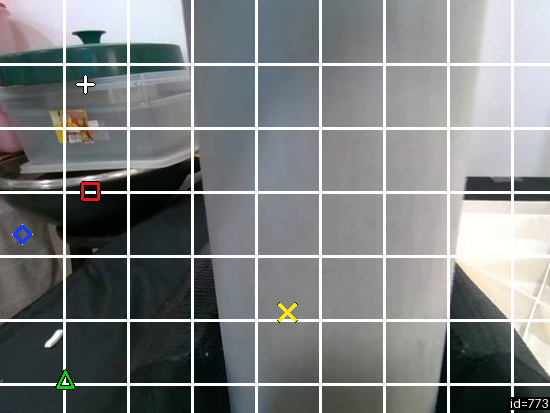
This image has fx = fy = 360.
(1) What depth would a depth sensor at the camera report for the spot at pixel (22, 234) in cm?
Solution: 67.7
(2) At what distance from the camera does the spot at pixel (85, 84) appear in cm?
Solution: 52.5
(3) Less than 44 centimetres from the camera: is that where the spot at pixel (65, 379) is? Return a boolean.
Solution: True
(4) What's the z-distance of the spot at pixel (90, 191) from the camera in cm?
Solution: 52.5
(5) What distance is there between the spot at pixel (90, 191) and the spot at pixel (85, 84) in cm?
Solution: 15.5
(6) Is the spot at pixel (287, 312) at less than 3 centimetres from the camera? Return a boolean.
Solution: False
